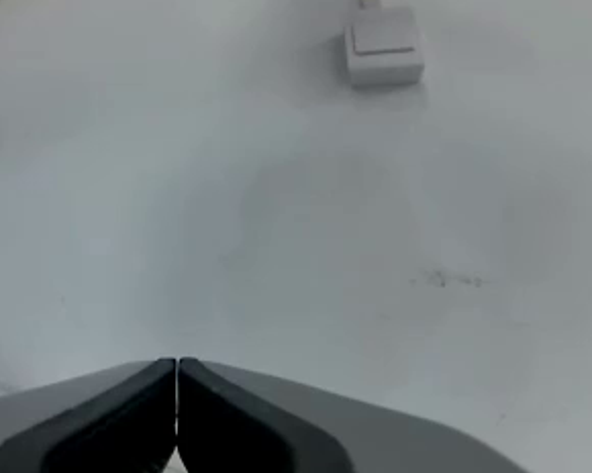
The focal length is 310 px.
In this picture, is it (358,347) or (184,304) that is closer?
(358,347)

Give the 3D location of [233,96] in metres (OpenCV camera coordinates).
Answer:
(-0.077, -0.192, 0.396)

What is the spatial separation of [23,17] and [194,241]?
0.947 meters

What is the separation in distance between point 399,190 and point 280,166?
0.139 m

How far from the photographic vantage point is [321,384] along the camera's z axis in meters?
0.353

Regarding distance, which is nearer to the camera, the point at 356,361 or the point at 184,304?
the point at 356,361

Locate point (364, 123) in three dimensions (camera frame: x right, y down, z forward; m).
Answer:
(0.084, -0.130, 0.365)

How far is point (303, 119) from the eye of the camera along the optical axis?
378 mm

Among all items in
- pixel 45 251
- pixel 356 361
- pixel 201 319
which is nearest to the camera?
pixel 356 361

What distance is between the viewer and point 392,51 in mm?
321

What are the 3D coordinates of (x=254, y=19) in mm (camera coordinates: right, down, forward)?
(-42, -319, 398)

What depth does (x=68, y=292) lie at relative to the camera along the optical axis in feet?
1.410

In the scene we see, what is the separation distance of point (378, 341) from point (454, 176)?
193 mm

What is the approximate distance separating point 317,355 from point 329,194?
18.3 cm

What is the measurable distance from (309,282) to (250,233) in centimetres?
9.2

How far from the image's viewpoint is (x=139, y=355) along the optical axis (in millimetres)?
394

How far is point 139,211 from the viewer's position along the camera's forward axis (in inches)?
16.25

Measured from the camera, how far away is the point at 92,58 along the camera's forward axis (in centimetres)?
46.0

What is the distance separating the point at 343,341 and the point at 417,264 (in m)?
0.114

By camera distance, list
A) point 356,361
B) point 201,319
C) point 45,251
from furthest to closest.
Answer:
point 45,251
point 201,319
point 356,361

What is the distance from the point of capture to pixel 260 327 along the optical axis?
370 mm

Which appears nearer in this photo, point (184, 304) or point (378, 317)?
point (378, 317)

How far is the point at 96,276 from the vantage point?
0.420 m
